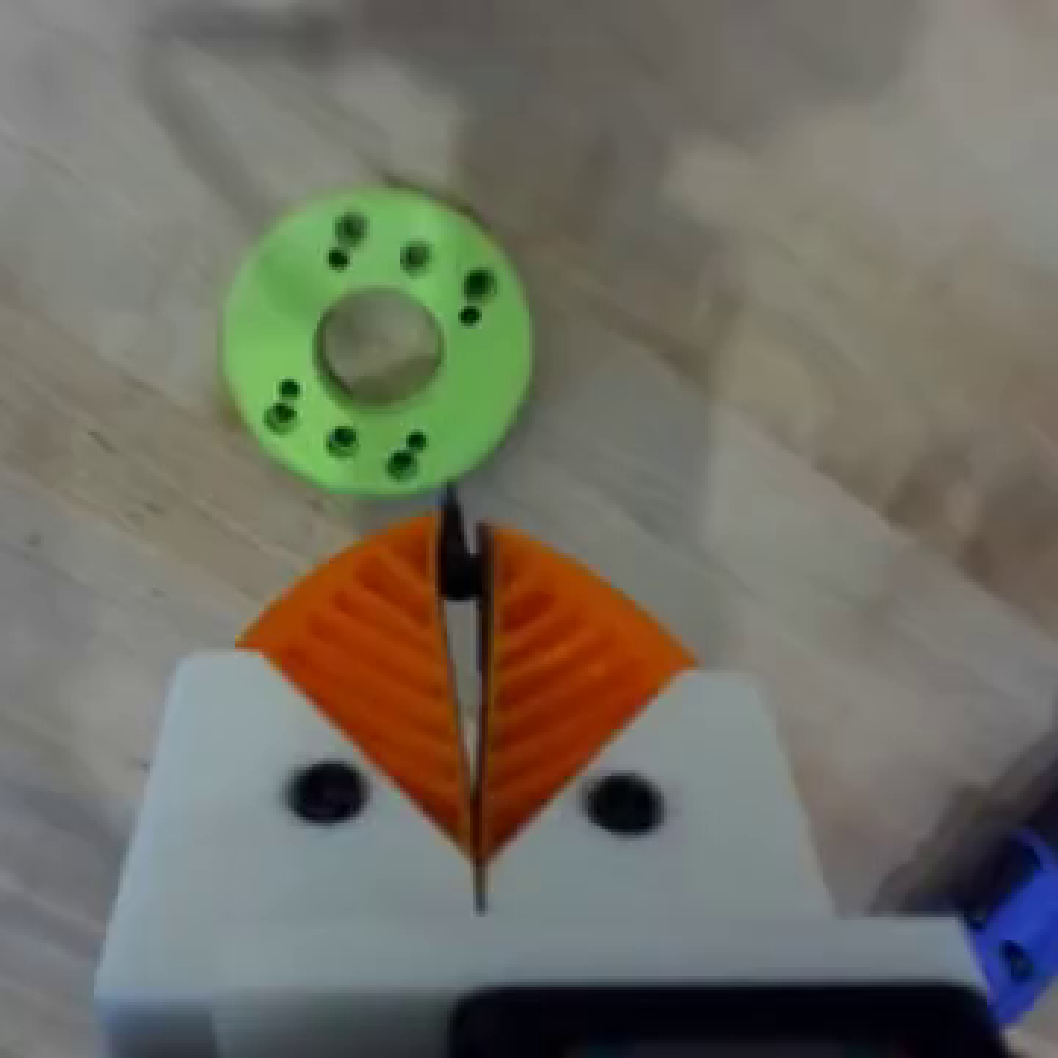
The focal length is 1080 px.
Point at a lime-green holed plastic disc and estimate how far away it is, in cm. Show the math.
Location: (371, 239)
Opposite edges: (224, 342), (530, 342)
Size in pixels = 530 - 224 = 306 px
Actual size: about 8.7 cm
Depth = focal length * actual size / size in pixels = 1080 * 8.7 / 306 = 30.7 cm
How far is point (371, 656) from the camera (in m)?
0.168
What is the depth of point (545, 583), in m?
0.176
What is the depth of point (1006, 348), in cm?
34.4
